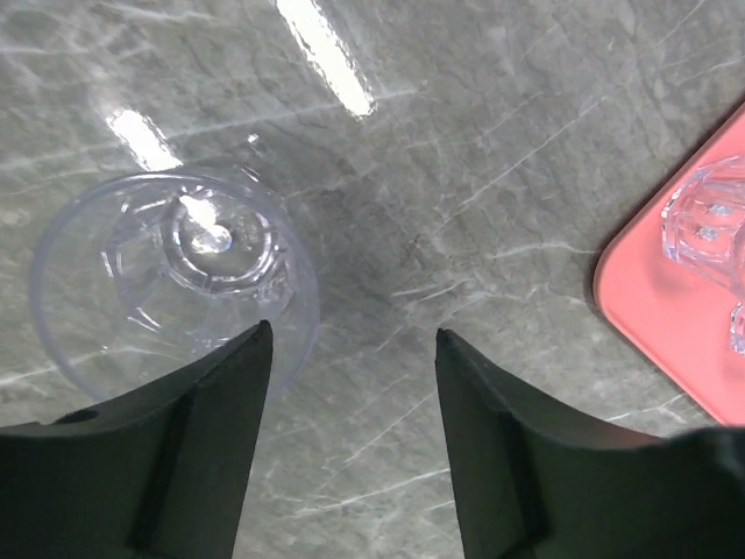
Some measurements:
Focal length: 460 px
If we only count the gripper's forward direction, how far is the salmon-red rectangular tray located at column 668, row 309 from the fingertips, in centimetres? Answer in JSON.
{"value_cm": 8.3}

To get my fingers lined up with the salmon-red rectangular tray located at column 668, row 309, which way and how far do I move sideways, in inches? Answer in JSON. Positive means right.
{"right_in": 7.3}

